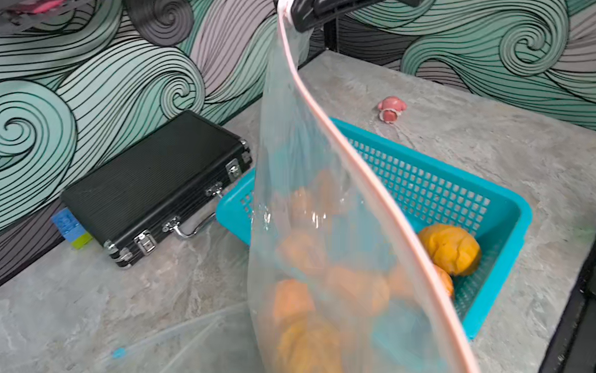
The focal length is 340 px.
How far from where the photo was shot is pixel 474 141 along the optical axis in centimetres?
66.4

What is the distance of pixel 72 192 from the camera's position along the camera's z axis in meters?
0.625

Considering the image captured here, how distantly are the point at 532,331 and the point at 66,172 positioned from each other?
0.783 m

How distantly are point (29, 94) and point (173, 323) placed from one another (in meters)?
0.415

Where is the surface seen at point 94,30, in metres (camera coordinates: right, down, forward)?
(-0.344, -0.246, 0.597)

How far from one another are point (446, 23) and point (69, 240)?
870mm

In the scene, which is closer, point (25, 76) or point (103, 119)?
point (25, 76)

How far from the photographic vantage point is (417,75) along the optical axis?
0.897 meters

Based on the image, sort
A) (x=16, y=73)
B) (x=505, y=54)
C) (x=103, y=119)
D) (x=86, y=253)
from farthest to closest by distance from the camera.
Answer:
1. (x=505, y=54)
2. (x=103, y=119)
3. (x=86, y=253)
4. (x=16, y=73)

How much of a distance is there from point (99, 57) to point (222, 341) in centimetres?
50.0

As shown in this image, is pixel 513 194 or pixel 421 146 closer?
pixel 513 194

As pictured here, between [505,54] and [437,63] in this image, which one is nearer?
[505,54]

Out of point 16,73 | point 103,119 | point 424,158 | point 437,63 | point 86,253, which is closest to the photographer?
point 424,158

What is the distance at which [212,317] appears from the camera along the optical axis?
0.496 m

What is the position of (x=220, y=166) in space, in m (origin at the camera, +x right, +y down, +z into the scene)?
(-0.142, -0.032, 0.632)

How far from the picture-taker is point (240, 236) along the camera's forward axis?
0.454m

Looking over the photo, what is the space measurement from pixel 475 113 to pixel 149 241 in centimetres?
67.5

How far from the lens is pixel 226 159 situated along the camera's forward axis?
63.6 cm

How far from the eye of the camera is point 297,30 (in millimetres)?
197

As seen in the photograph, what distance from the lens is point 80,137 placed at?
63.8 cm

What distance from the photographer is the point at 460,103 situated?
74.8 centimetres

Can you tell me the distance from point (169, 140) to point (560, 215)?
69.9 cm

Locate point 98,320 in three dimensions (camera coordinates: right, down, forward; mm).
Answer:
(-306, 194, 519)
